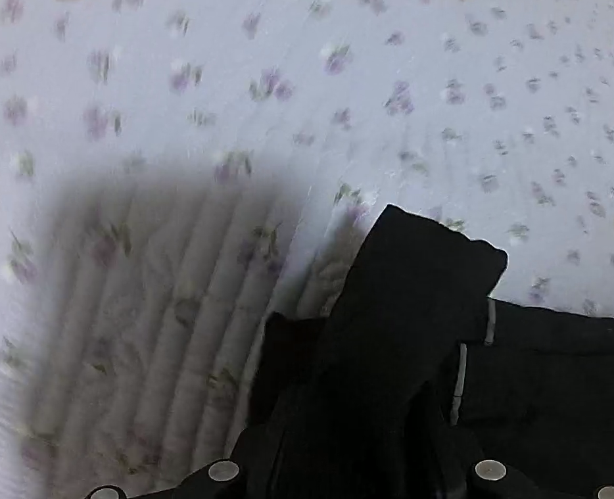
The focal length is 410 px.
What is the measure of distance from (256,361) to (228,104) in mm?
101

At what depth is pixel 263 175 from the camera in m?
0.152

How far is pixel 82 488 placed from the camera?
0.338 feet

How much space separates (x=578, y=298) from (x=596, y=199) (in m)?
0.073

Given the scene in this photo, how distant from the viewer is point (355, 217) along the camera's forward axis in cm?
15.8

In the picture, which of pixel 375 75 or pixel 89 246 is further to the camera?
pixel 375 75

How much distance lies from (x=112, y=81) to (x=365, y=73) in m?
0.114

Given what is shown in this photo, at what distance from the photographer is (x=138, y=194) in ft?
0.444

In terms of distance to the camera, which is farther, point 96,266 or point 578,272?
point 578,272

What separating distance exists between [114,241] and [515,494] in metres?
0.136

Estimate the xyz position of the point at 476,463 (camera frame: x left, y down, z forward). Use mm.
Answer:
(-36, 47, 74)

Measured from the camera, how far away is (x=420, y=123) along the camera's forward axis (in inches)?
7.21

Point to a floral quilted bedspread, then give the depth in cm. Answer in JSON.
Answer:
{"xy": [239, 68], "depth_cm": 16.2}

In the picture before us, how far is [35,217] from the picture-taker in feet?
0.398

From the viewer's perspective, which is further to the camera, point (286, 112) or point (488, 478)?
point (286, 112)

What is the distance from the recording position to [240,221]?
144 millimetres

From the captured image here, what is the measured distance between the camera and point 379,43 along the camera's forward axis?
0.618 ft

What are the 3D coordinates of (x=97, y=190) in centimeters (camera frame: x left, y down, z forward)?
(7.6, -2.2, 13.1)

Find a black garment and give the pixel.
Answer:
[601, 397]
